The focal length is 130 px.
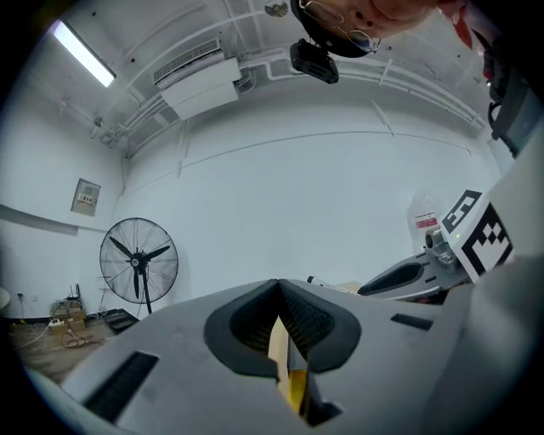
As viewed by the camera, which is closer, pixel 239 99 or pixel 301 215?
pixel 301 215

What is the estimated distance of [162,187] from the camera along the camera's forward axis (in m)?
1.30

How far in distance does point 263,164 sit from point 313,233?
0.74 metres

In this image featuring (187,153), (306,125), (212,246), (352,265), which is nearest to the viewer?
(352,265)

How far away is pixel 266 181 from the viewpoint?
107.7cm

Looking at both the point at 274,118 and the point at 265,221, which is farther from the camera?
the point at 274,118

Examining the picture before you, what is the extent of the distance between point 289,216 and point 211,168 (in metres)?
0.95

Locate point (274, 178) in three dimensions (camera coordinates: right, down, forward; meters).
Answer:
(0.009, -0.323, 1.071)

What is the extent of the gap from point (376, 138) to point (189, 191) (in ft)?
6.71

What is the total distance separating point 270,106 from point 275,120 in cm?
31.1

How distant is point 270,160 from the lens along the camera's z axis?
112.1 centimetres

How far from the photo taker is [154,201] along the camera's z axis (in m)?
1.28

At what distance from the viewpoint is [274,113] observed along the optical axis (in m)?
1.27

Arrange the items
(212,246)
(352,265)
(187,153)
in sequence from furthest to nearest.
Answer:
1. (187,153)
2. (212,246)
3. (352,265)

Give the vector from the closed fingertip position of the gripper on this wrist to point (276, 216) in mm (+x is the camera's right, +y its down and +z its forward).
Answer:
(13, -56, 889)

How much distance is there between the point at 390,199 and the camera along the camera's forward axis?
0.88m

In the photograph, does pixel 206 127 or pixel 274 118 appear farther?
pixel 206 127

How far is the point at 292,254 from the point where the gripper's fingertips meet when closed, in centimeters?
85.2

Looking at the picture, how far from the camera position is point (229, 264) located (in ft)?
3.20

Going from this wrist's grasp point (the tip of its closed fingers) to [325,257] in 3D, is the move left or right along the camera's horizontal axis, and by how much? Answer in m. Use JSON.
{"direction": "right", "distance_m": 0.366}

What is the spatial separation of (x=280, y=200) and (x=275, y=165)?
0.34 metres

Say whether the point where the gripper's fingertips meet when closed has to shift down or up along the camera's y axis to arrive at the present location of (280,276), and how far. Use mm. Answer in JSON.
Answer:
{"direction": "down", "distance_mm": 392}

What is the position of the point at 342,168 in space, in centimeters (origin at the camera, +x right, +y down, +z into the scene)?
(59.8, -41.7, 99.9)

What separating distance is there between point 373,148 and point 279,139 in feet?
3.12

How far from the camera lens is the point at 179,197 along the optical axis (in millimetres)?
1207

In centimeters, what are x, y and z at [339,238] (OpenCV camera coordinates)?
(48.9, 16.2, 89.0)

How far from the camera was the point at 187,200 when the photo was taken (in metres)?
1.18
